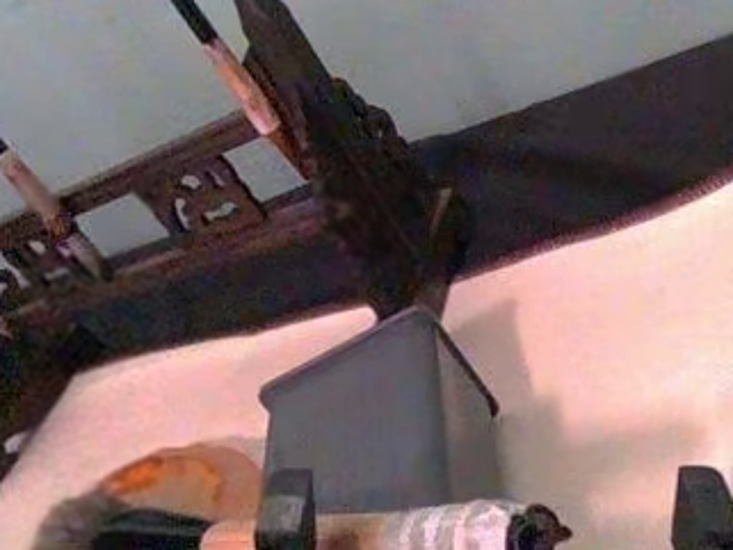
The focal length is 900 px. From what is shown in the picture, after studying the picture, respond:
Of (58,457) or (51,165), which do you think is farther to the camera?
(51,165)

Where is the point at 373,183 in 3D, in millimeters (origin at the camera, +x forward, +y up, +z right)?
(343, 35, 3)

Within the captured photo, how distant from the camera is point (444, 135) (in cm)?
50.4

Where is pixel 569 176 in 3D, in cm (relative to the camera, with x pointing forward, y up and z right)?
(38.1, 4.3, 8.8)

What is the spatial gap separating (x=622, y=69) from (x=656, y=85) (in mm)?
40

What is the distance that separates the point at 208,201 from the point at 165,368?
122 mm

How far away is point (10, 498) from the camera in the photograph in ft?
1.500

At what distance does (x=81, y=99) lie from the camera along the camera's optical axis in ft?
1.911

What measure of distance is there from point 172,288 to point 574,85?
257 millimetres

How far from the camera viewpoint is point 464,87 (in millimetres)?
480

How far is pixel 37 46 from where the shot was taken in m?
0.565

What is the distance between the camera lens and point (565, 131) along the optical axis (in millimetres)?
414

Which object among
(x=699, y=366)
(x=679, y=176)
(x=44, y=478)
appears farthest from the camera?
(x=44, y=478)

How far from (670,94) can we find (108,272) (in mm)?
264

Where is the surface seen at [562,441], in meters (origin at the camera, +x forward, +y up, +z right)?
(0.269, -0.050, 0.059)

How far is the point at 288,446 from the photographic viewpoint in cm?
26.8

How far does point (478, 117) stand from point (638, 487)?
28.9 cm

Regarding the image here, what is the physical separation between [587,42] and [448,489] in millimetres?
289

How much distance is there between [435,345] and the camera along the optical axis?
26.7 cm

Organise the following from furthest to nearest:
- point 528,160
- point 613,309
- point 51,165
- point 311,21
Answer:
point 51,165, point 311,21, point 528,160, point 613,309

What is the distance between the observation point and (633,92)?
16.17 inches

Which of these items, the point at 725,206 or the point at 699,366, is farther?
the point at 725,206

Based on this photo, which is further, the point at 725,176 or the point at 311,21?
the point at 311,21
